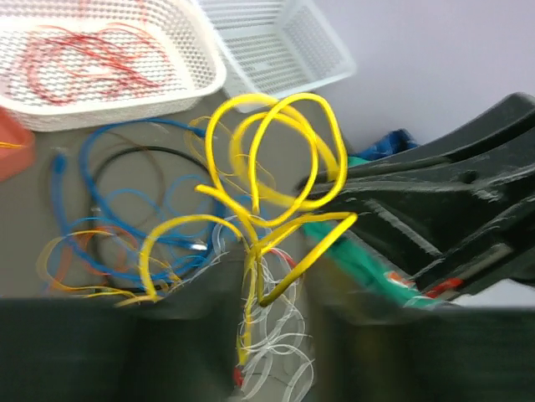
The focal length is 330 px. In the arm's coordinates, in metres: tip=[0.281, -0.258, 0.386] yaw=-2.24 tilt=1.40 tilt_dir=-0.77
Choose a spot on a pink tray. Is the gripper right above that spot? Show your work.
Pink tray: pixel (15, 159)
Spot straight below the gripper: (138, 333)
Error right in the image ≈ -0.191 m
Error up in the image ≈ 0.183 m
Image right, in the arm's axes = (cos(yaw), sin(yaw)) = (cos(-2.24), sin(-2.24)) = (-0.620, -0.784)
Image up, in the arm's axes = (-sin(yaw), cos(yaw)) = (0.784, -0.620)
Move = error right × image right + error up × image up = -0.191 × (-0.620, -0.784) + 0.183 × (0.784, -0.620) = (0.262, 0.036) m
New position = tip + move = (0.281, -0.258) + (0.262, 0.036) = (0.543, -0.222) m
Length of the move = √(0.262² + 0.036²) = 0.264 m
Lined up (within 0.02 m)? 0.264 ≥ 0.02, so no
